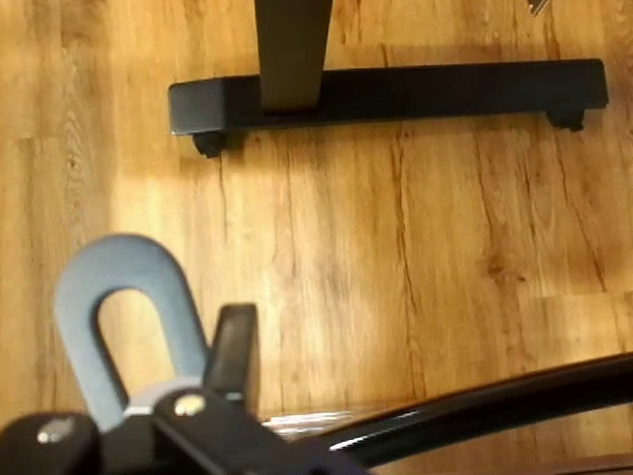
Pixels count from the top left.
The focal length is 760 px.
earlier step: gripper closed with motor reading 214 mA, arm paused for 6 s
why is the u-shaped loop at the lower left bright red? it's not red, the loop is a blue-grey colour.
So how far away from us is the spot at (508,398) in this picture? 33.2 cm
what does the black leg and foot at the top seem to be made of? painted metal, by the look of it
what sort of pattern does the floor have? it has a wood grain pattern with darker streaks running along it.
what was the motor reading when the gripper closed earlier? the motor reading was 214 mA when the gripper closed.
